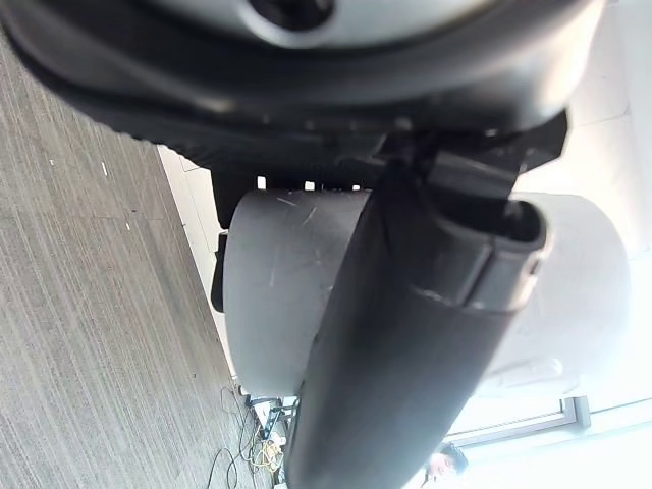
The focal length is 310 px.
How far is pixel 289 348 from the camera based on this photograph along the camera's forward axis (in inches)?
3.48

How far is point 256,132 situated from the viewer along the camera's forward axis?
51mm

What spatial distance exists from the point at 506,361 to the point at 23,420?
1.065 metres

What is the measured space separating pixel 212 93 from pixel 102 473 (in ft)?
3.973

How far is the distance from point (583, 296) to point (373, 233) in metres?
0.071

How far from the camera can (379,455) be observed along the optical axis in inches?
2.81

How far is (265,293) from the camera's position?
0.089 meters

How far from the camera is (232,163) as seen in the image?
0.311 feet

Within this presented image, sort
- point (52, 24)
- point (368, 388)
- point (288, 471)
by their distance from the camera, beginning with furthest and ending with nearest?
point (288, 471) > point (368, 388) > point (52, 24)

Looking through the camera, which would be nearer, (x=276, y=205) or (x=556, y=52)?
(x=556, y=52)

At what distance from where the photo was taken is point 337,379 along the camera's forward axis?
68 mm

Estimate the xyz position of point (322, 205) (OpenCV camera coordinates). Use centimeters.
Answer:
(-0.6, -1.7, 10.0)

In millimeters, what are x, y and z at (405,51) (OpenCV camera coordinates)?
(9, -28, 42)

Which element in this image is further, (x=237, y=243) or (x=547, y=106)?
(x=237, y=243)

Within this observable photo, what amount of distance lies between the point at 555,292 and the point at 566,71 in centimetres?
6.4

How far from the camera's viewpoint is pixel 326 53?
42 millimetres

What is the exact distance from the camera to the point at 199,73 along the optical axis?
0.043 m

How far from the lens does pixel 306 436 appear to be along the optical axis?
7.9 centimetres

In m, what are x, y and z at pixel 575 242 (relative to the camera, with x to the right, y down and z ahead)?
(0.070, -0.004, 0.092)

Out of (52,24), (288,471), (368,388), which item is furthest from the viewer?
(288,471)

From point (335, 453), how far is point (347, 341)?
3.1cm

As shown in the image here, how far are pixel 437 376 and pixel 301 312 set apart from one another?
4.1 cm

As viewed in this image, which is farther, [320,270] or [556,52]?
[320,270]
